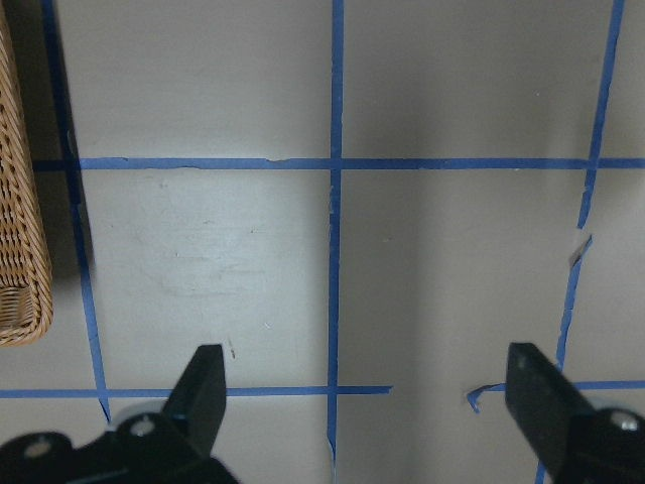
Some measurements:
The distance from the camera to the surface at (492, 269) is 18.2 inches.
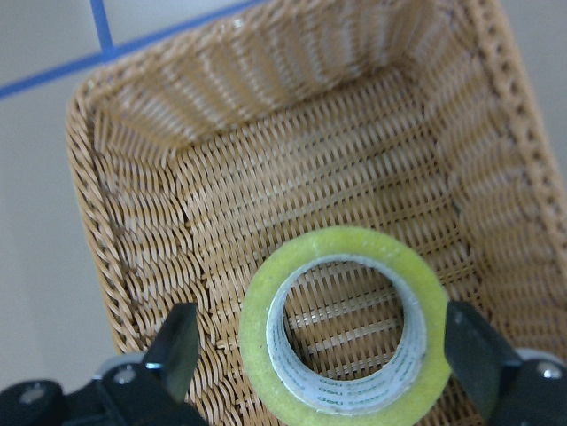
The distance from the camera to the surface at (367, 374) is 10.5 inches.
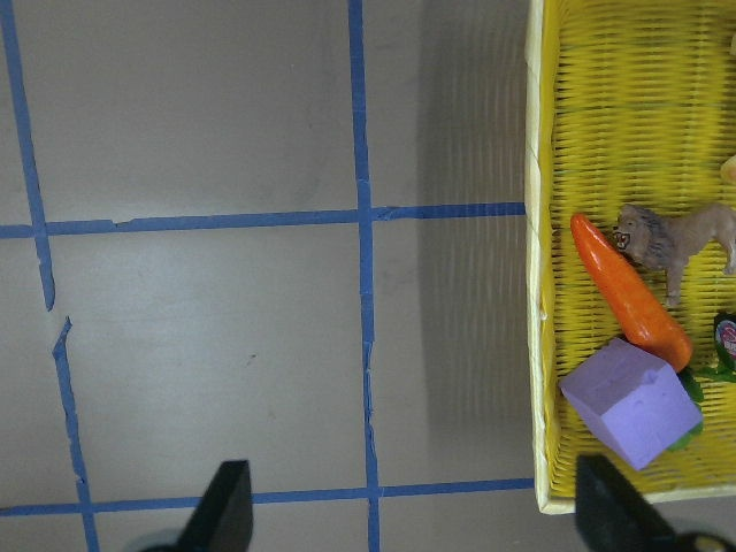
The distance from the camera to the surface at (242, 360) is 16.8 inches.
